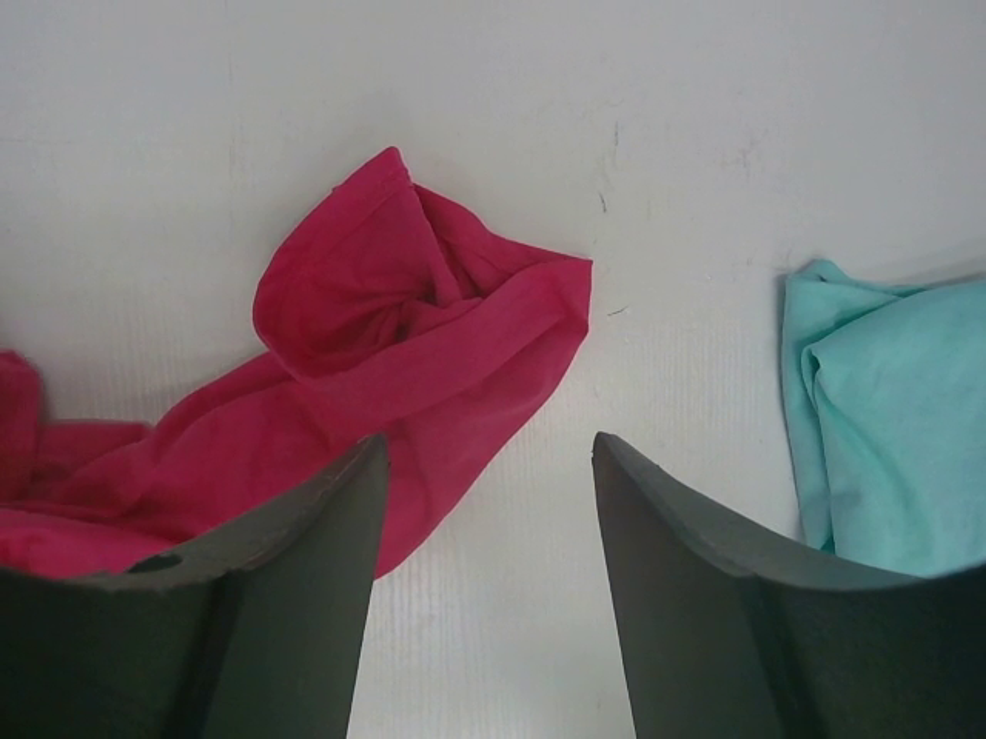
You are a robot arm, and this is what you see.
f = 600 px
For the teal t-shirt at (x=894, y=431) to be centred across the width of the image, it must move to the left.
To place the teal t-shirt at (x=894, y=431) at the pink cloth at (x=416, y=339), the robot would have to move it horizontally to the left in the image.
